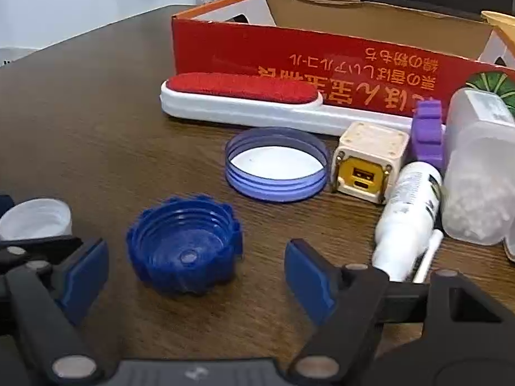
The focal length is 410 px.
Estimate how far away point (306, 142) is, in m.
0.272
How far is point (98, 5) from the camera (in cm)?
103.2
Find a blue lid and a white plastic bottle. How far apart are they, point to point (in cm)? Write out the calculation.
Blue lid: pixel (185, 245), depth: about 17.7 cm
White plastic bottle: pixel (405, 227), depth: about 17.4 cm
Offset across the image: about 10.2 cm
Depth offset = 17.7 - 17.4 = 0.3 cm
Straight-line distance = sqrt(offset across the image^2 + depth offset^2) = sqrt(10.2^2 + 0.3^2) = 10.2 cm
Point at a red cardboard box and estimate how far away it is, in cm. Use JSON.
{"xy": [377, 57], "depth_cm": 29.4}
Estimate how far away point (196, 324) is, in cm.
16.6
